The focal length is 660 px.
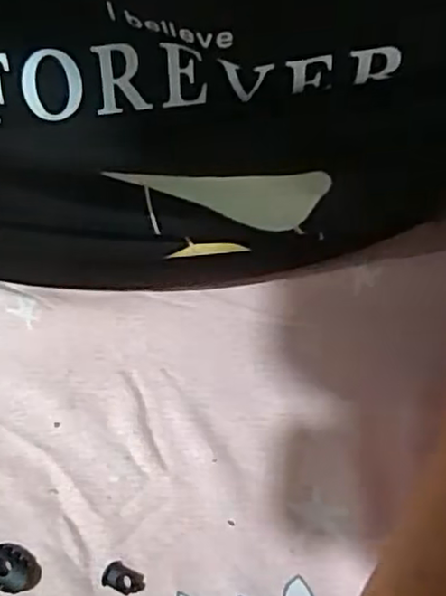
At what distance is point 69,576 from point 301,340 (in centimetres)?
14.9

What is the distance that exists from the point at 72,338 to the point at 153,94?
12.3 cm

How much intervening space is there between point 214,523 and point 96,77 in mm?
182

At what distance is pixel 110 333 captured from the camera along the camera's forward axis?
0.297m

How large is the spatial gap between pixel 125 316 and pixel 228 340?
1.91 inches

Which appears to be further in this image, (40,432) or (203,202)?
(40,432)

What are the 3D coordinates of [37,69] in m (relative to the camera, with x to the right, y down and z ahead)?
(-0.056, -0.068, 0.201)

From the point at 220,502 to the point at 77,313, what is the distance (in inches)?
4.19

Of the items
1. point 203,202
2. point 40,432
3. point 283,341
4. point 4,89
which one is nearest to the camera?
point 4,89

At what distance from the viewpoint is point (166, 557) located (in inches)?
10.64

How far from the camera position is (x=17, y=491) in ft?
0.882

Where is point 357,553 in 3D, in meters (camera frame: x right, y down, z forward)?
(0.057, 0.109, 0.280)

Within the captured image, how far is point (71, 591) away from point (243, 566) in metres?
0.074

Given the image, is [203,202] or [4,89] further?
[203,202]

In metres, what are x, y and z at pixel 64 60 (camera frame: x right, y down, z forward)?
(-0.048, -0.070, 0.202)

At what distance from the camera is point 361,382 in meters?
0.306

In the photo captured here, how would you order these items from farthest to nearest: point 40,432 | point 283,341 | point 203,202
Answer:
point 283,341 → point 40,432 → point 203,202

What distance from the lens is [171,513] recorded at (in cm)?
27.7

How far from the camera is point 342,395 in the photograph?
11.93 inches

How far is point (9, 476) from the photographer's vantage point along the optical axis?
0.270 meters

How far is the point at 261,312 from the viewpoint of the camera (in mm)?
314

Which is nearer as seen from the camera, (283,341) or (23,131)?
(23,131)

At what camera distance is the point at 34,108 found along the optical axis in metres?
0.204
